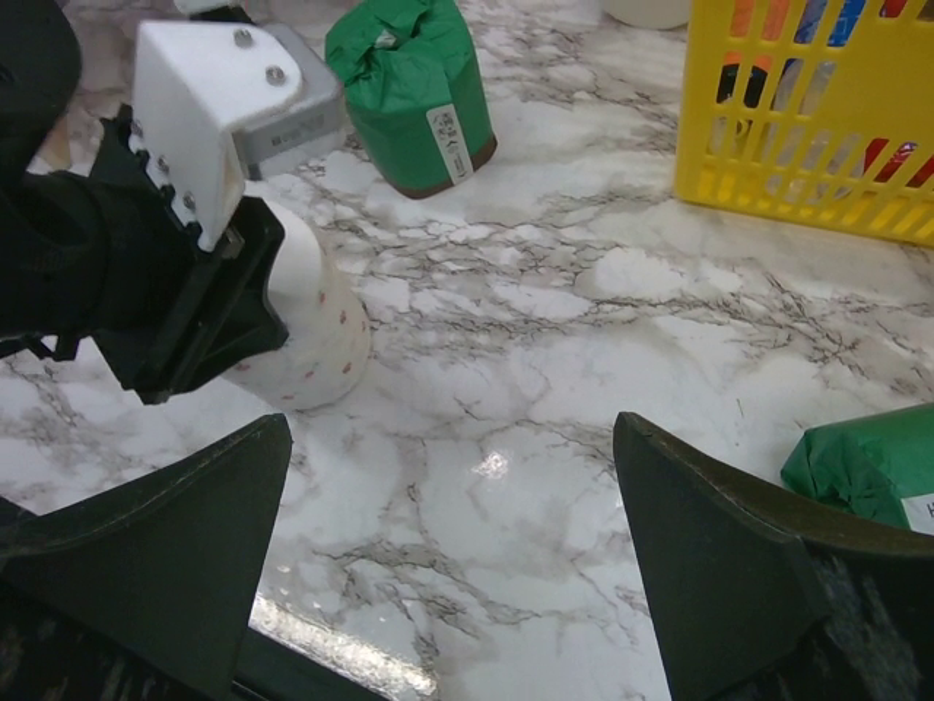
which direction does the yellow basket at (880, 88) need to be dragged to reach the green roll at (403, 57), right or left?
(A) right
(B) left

B

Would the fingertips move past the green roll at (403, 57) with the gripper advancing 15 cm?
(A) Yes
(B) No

B

